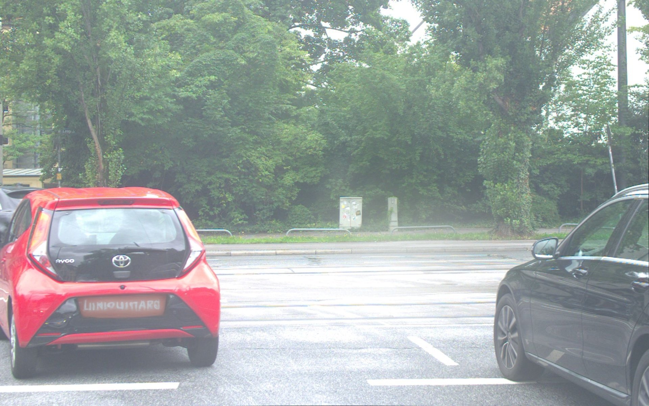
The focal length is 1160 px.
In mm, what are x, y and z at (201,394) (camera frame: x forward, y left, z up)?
(8440, 880, -1413)

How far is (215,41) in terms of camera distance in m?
39.1

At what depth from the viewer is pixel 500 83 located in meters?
29.6

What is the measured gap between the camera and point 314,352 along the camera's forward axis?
10222 mm

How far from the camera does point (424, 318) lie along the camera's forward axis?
40.8 feet

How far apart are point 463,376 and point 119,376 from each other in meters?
2.70

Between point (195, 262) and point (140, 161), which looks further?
point (140, 161)

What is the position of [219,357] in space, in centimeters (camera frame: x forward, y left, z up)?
(885, 78, -120)

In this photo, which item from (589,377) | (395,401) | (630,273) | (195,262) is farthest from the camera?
(195,262)

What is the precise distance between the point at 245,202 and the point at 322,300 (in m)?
23.5

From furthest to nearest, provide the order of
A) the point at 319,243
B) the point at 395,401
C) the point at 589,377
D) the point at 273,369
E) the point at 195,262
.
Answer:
the point at 319,243, the point at 273,369, the point at 195,262, the point at 395,401, the point at 589,377

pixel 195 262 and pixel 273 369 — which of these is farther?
pixel 273 369

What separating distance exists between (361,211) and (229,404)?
29119mm

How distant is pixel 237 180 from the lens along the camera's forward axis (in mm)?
40335

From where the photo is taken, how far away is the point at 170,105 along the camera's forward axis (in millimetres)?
35837

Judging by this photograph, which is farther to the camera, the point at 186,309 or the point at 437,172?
the point at 437,172

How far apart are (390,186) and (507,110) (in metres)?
9.44

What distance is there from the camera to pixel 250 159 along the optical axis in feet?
123

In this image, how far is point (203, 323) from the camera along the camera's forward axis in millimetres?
8682

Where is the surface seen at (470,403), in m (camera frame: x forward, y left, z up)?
(7.98, -1.02, -1.40)

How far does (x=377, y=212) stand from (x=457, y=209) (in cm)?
306

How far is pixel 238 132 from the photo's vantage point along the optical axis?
3706 centimetres

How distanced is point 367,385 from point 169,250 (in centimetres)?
180
